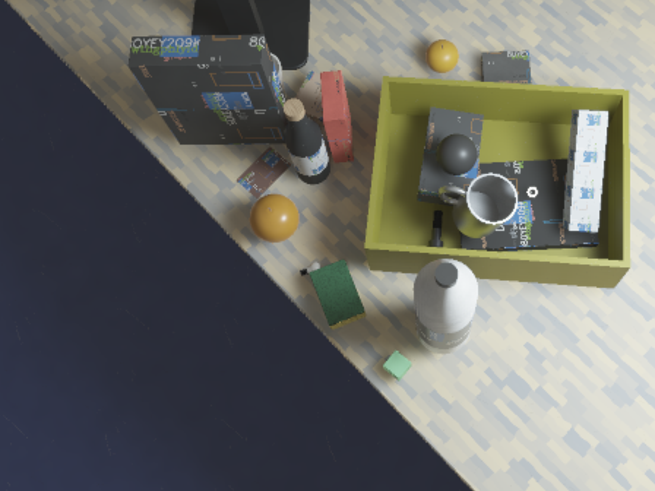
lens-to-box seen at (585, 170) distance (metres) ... 1.3
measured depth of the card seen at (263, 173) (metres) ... 1.5
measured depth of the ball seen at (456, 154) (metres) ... 1.3
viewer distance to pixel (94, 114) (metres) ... 2.4
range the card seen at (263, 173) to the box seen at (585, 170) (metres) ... 0.5
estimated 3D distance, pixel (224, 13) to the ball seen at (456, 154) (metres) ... 0.5
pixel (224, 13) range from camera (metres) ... 1.5
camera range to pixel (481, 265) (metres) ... 1.3
